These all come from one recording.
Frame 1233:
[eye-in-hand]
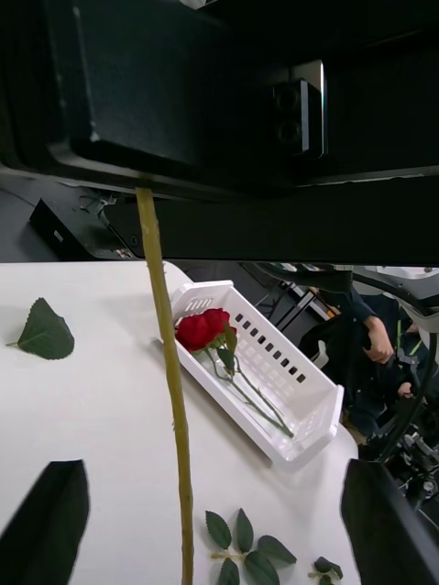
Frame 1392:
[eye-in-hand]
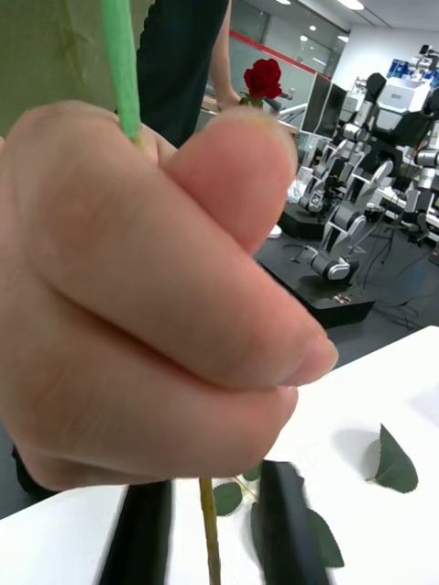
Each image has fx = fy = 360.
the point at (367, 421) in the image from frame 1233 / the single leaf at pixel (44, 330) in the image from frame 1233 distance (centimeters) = 139.5
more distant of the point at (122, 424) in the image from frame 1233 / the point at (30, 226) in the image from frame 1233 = point at (30, 226) in the image from frame 1233
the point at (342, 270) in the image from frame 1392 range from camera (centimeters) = 244.7
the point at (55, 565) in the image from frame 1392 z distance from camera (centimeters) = 29.4
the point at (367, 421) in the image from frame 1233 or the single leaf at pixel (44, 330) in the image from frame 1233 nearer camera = single leaf at pixel (44, 330) in the image from frame 1233
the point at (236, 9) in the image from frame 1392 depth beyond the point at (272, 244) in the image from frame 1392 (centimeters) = 250.9
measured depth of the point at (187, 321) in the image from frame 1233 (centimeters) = 69.5
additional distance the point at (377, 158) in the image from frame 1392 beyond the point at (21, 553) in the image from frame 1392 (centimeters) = 177.4
